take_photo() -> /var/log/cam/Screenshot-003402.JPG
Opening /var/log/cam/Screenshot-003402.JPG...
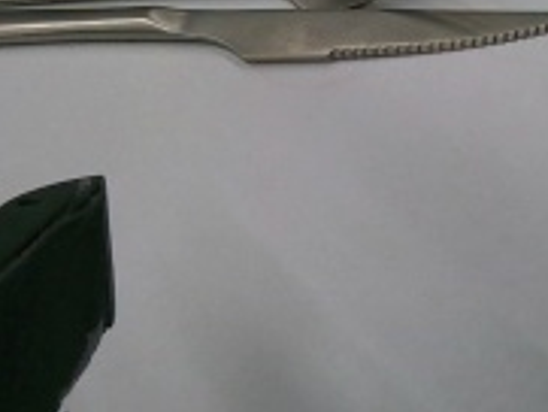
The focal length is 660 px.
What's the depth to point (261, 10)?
Approx. 19.7 centimetres.

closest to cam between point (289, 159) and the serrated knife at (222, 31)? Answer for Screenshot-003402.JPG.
Point (289, 159).

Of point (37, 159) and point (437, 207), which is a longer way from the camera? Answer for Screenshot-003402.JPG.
Point (37, 159).

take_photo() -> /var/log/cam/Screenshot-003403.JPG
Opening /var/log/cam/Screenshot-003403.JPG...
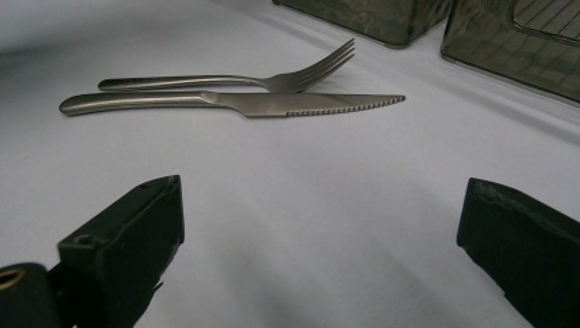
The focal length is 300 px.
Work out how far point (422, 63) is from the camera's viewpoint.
Approx. 19.7 centimetres.

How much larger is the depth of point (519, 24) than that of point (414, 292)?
Approx. 4.5 centimetres.

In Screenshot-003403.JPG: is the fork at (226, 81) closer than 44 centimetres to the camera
Yes.

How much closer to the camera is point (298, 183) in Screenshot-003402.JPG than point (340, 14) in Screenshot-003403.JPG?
6.6 centimetres.

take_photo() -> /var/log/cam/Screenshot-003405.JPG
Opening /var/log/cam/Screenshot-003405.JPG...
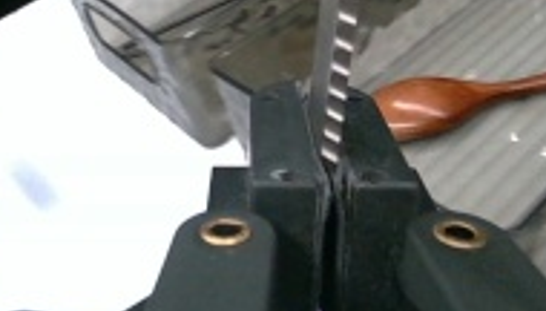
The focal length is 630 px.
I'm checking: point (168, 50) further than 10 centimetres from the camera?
Yes.

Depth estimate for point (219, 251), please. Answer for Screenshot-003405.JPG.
Approx. 6.8 centimetres.

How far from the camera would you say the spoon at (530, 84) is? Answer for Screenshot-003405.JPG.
Approx. 31.9 centimetres.

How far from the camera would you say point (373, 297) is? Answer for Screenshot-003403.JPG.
Approx. 11.2 centimetres.

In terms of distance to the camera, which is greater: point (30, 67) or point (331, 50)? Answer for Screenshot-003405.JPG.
Point (30, 67).

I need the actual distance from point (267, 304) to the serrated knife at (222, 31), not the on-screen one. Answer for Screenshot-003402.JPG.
Approx. 9.0 centimetres.

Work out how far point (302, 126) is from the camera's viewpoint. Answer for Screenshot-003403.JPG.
Approx. 17.4 centimetres.

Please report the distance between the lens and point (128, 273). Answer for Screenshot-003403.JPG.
Approx. 6.0 centimetres.

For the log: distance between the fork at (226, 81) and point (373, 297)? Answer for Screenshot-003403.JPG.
Approx. 16.2 centimetres.

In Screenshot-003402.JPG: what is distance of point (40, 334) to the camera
Approx. 7.6 centimetres.

